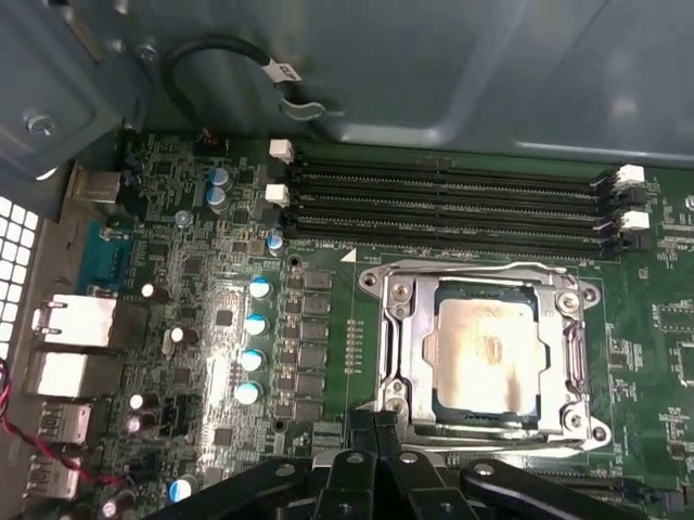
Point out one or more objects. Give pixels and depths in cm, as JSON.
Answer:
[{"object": "board", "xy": [217, 217], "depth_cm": 18.7}, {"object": "cpu cover", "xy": [405, 336], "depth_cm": 17.1}]

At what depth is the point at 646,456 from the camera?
168 millimetres

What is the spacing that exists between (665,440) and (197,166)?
0.226 meters

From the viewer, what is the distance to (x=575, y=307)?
6.91 inches

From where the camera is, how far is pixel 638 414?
17.2 centimetres

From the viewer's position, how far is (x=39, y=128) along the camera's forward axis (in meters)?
0.120

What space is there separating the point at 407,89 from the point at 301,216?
0.066 metres

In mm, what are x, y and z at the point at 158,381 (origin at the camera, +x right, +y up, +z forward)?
(-73, -46, 170)

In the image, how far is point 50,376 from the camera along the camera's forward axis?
0.143 m

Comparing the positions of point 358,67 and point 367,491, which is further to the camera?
point 358,67

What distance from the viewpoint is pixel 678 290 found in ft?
0.604

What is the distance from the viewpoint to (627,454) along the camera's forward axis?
168 mm

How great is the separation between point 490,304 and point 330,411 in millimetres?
76

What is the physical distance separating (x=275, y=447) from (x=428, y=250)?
0.101 meters

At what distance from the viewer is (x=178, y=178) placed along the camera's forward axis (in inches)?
7.48

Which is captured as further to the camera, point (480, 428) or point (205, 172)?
point (205, 172)

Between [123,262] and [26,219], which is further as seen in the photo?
[123,262]

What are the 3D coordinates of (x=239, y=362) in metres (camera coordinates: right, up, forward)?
(-0.042, -0.039, 0.172)
